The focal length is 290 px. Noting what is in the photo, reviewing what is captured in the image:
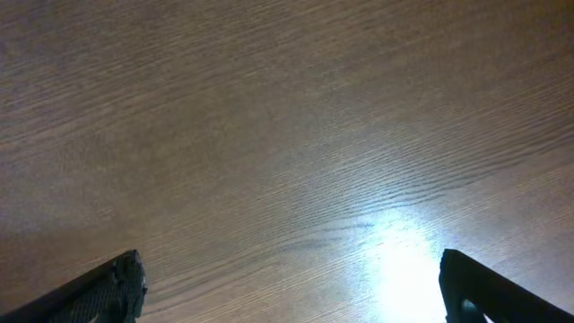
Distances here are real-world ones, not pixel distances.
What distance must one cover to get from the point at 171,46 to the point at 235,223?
156 mm

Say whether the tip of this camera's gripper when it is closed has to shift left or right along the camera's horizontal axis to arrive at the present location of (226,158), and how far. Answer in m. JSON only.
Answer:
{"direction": "left", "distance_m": 0.049}

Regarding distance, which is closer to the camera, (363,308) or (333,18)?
(333,18)

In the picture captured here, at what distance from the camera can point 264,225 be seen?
264 millimetres

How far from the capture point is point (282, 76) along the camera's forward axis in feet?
0.797

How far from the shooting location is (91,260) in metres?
0.247

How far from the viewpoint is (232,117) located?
9.57 inches

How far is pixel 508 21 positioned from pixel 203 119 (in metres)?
0.288

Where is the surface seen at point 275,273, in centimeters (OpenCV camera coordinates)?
(-0.8, 10.6, 27.4)

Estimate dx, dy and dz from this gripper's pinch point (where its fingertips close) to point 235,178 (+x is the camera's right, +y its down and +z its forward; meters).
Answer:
(-0.042, -0.019, 0.158)

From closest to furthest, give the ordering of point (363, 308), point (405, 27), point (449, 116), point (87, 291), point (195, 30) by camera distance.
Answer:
point (87, 291)
point (195, 30)
point (405, 27)
point (449, 116)
point (363, 308)

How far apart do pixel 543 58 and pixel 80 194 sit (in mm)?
433

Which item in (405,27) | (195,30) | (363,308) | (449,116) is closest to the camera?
(195,30)

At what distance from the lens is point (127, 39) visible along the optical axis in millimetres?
221

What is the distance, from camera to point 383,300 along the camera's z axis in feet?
0.974

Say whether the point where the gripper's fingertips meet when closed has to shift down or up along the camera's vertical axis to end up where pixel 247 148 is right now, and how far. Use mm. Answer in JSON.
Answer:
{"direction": "up", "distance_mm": 45}

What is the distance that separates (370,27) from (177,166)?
0.662 ft

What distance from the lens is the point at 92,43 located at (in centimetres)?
21.9

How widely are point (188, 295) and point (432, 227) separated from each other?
244 mm

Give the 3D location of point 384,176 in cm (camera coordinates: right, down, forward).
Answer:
(9.4, 1.5, 27.2)

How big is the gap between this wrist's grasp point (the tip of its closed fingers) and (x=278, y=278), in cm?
19.7

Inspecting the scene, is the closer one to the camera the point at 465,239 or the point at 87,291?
the point at 87,291

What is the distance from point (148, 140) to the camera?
23.7 centimetres

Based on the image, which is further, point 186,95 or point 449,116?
point 449,116

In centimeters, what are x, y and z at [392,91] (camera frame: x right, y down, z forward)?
(9.6, -6.1, 25.9)

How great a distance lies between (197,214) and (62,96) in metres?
0.140

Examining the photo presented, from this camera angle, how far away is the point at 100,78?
223 mm
